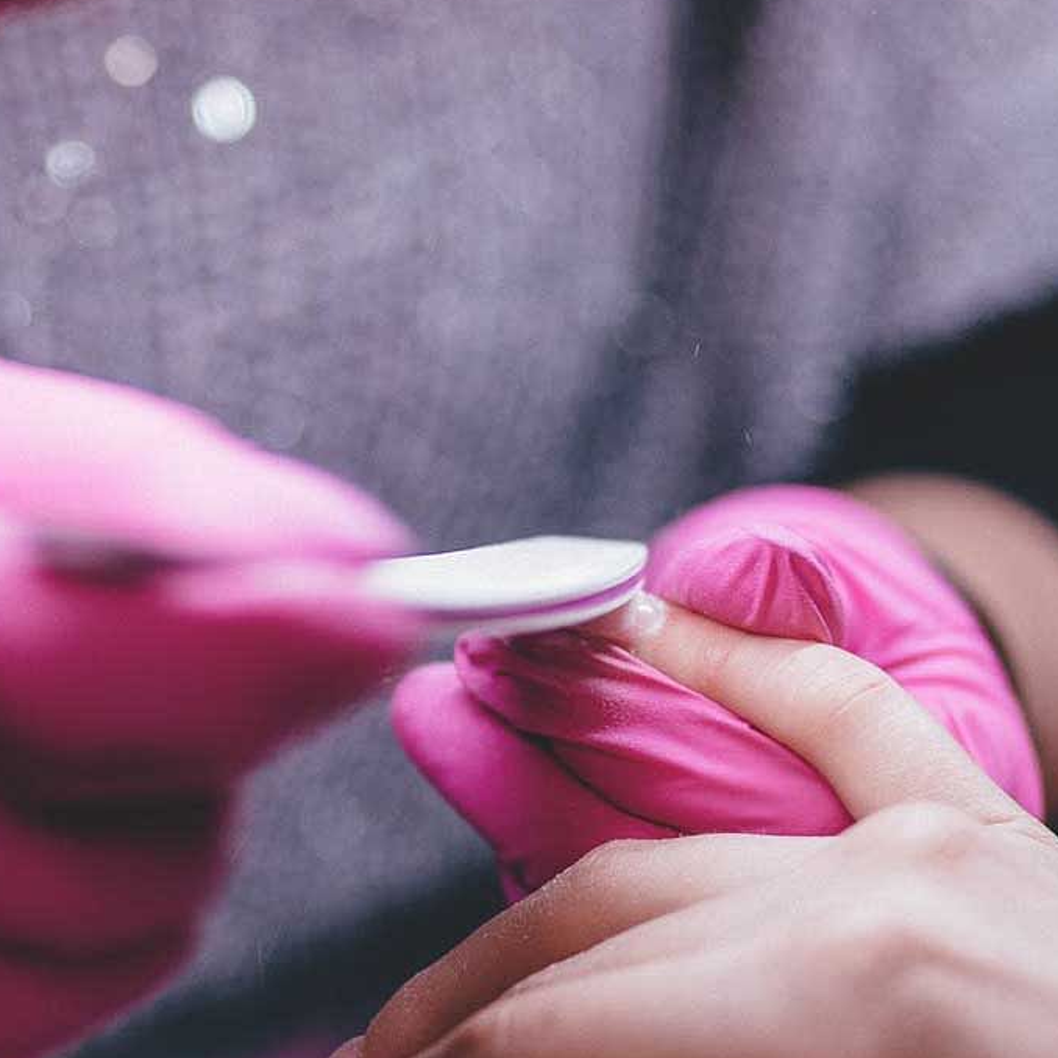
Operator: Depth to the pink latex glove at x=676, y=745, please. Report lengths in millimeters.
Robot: 364 millimeters
